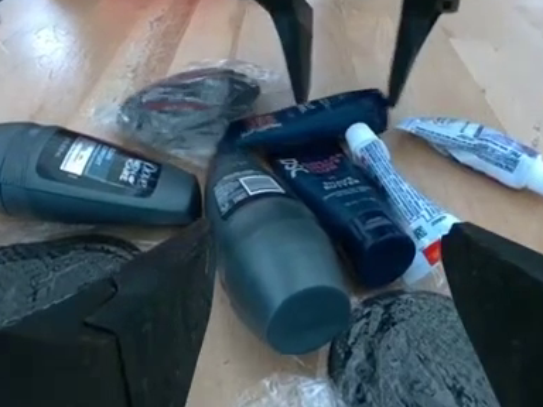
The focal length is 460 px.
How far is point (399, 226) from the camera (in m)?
0.195
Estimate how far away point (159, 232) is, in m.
0.213
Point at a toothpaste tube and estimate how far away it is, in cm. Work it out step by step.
Position in the image: (461, 140)
Edges: (478, 169), (497, 131)
Size in the image = √((497 - 478)² + (169 - 131)²) = 42 px
Real size ≈ 2.4 cm
Depth = focal length × real size / size in the image = 460 × 2.4 / 42 = 26.3 cm
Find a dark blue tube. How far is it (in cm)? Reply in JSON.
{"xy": [330, 184], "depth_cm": 22.0}
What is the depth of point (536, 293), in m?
0.072
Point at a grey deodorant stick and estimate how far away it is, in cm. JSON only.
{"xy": [279, 269], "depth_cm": 15.6}
